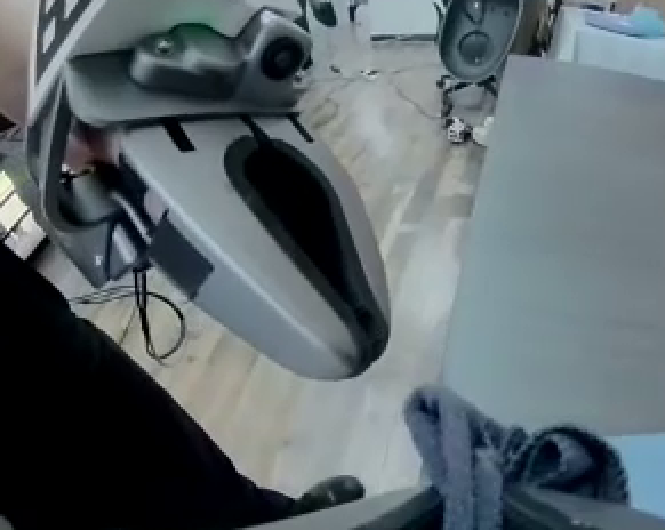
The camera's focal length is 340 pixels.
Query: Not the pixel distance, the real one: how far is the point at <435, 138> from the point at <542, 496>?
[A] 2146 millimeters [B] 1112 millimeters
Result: A
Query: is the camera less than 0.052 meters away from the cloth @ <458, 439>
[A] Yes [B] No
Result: B
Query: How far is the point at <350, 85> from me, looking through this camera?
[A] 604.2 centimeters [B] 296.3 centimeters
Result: B
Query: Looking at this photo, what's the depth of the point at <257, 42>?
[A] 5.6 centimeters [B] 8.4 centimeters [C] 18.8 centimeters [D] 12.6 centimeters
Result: D
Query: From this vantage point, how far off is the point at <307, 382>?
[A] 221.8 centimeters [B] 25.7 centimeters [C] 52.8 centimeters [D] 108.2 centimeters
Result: D
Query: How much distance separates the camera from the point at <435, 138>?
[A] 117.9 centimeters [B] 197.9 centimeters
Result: B
